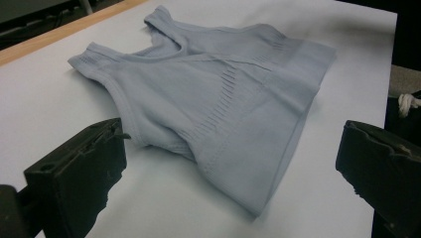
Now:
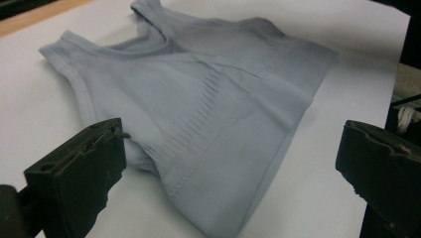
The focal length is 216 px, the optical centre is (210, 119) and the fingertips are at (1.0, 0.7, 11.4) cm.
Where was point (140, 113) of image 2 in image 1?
[170, 105]
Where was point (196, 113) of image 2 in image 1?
[218, 103]
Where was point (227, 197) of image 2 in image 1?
[254, 171]
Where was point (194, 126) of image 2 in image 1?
[218, 113]
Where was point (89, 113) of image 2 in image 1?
[126, 106]
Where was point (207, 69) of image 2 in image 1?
[223, 66]
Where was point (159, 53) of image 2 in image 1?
[177, 56]
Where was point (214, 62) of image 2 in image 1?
[230, 60]
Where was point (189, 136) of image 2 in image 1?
[214, 122]
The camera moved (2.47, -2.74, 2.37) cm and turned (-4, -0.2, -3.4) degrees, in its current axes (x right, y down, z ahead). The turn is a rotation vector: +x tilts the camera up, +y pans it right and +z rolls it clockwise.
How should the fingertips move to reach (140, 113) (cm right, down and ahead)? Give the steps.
In image 1: (170, 105)
Lens distortion: small
With the camera's turn undone = (170, 105) rotated by (4, 0.2, 3.4) degrees = (172, 87)
Parallax in x = 172 - 140 = 32 px
Pixels from centre = 172 - 210 = -38 px
Depth = (focal length * move right - pixels from centre * move ahead) / parallax = (216 * 2.47 - (-38) * 2.37) / 32 = (533.52 - (-90.06)) / 32 = 623.58 / 32 = 19.5 cm
Right of the camera = (x - centre x) * depth / focal length = (140 - 210) * 19.5 / 216 = -6.3 cm
Down from the camera = (y - centre y) * depth / focal length = (113 - 119) * 19.5 / 216 = -0.5 cm
Offset = (right, down, depth) - fingertips = (-6.3, -0.5, 19.5) - (1.0, 0.7, 11.4) = (-7.3, -1.2, 8.1) cm
Would the fingertips close on that exact spot? no
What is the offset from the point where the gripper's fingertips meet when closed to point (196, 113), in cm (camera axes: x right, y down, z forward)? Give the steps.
In image 1: (218, 103)
Lens distortion: small
With the camera's turn undone = (218, 103) rotated by (4, 0.2, 3.4) degrees = (220, 88)
Parallax in y = 88 - 113 = -25 px
Pixels from centre = 88 - 119 = -31 px
Depth = (focal length * move down - pixels from centre * move ahead) / parallax = (216 * (-2.74) - (-31) * 2.37) / (-25) = (-591.84 - (-73.47)) / (-25) = -518.37 / (-25) = 20.7 cm
Right of the camera = (x - centre x) * depth / focal length = (196 - 210) * 20.7 / 216 = -1.3 cm
Down from the camera = (y - centre y) * depth / focal length = (113 - 119) * 20.7 / 216 = -0.6 cm
Offset = (right, down, depth) - fingertips = (-1.3, -0.6, 20.7) - (1.0, 0.7, 11.4) = (-2.3, -1.3, 9.3) cm
Would the fingertips close on that exact spot? no
